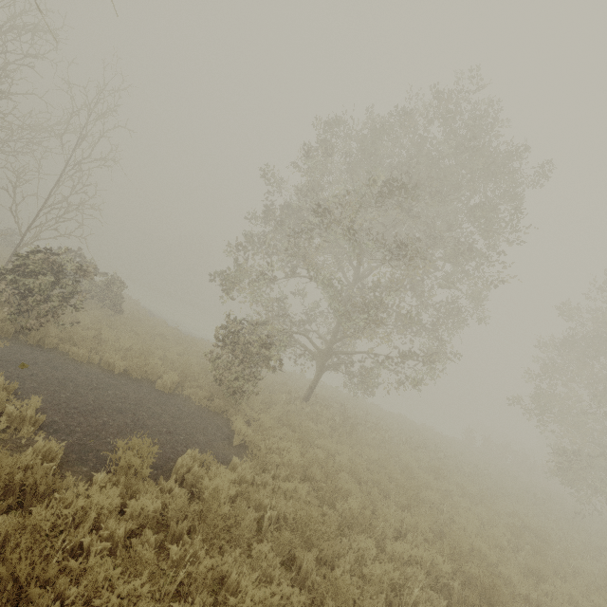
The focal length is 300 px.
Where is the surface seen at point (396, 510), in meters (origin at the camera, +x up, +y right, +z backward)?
(-5.19, 2.34, -7.60)

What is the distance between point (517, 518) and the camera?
10.1 meters

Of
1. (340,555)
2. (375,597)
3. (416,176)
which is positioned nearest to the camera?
(375,597)

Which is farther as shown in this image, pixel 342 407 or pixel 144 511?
pixel 342 407

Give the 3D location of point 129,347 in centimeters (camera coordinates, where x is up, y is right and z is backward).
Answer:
(-178, -704, -1228)

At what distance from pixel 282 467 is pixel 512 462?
92.1ft

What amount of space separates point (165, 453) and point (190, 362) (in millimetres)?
7021

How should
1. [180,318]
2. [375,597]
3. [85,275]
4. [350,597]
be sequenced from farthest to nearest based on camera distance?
1. [180,318]
2. [85,275]
3. [375,597]
4. [350,597]

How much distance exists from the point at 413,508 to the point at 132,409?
7.97m

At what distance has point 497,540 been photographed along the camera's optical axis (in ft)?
23.9

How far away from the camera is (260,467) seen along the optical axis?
23.0 feet

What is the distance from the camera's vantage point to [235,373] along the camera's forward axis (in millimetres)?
11133

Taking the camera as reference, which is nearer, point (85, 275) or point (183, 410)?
point (183, 410)

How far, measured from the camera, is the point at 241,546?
4406 mm

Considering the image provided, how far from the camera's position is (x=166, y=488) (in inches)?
194

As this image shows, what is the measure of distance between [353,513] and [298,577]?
1.86 metres

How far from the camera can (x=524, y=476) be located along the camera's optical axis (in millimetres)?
21922

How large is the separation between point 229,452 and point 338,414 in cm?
814

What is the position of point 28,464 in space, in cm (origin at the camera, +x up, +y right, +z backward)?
(-224, -382, -423)

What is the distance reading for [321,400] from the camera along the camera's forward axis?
16516 mm

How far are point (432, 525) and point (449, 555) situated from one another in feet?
5.09

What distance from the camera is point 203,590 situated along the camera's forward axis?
3.56m
